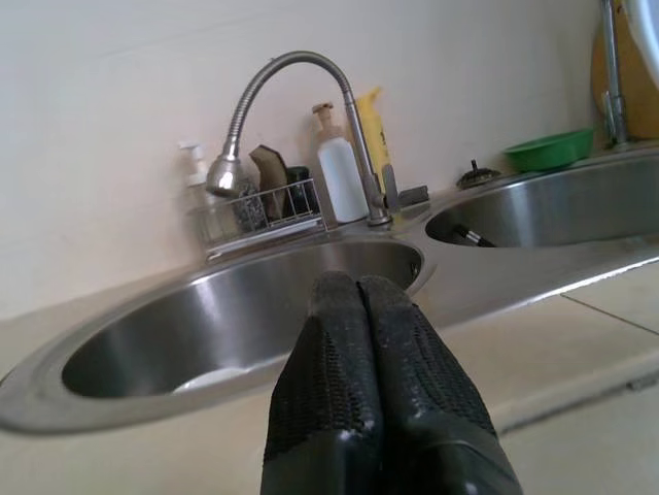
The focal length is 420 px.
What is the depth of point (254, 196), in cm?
61.9
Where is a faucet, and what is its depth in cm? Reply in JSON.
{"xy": [224, 172], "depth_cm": 43.7}
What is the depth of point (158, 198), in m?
0.666
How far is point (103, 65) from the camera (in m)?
0.621
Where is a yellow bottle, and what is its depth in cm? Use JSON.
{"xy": [372, 121], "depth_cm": 65.8}
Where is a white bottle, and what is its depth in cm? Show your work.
Position in the image: (342, 177)
Endpoints: (322, 104), (354, 220)
Apparent size = √((354 - 322)² + (220 - 104)²) = 120 px
Physical size ≈ 18.2 cm
Depth = focal length · physical size / apparent size = 420 · 18.2 / 120 = 63.7 cm
